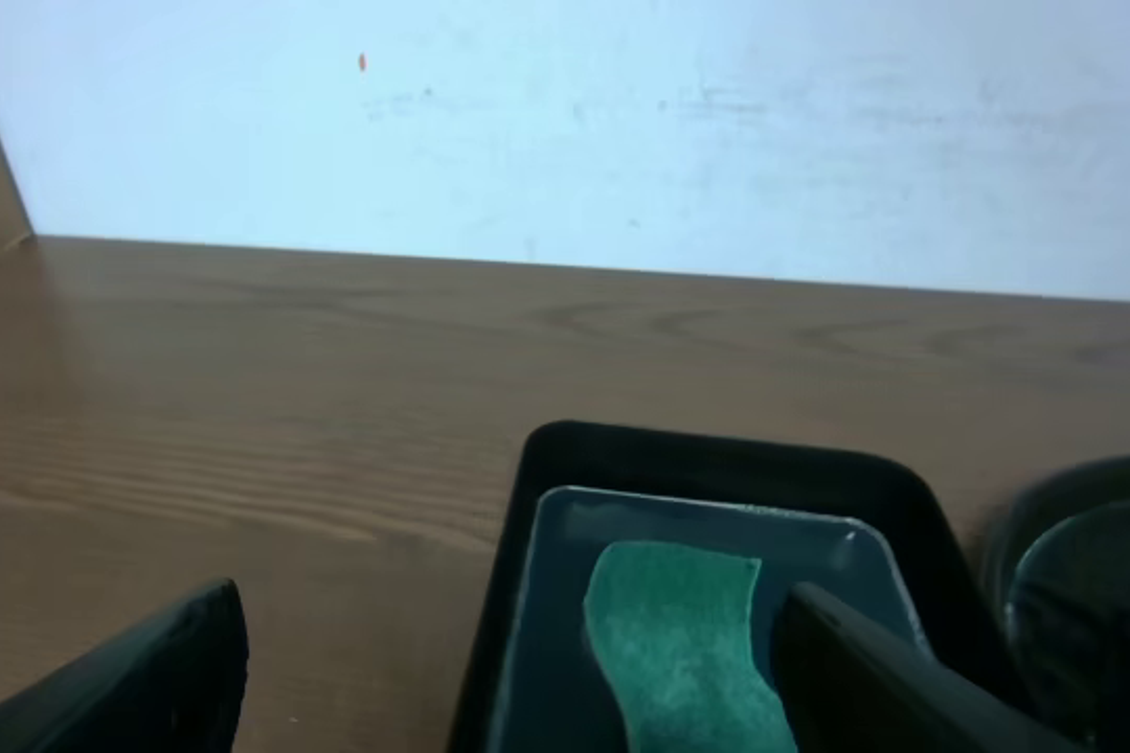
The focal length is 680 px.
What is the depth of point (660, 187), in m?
0.55
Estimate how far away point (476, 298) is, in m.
0.55
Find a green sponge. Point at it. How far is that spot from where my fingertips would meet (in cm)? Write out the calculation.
Where the fingertips would meet: pixel (505, 618), depth ≈ 9.5 cm
Green sponge: pixel (670, 592), depth ≈ 26.1 cm
Forward = object depth − fingertip depth = 26.1 − 9.5 = 16.6 cm
Right of the fingertips ≈ 6.2 cm
Down from the fingertips ≈ 4.9 cm
Total distance = √(forward² + right² + down²) = √(16.6² + 6.2² + 4.9²) = 18.4 cm
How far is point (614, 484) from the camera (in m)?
0.35
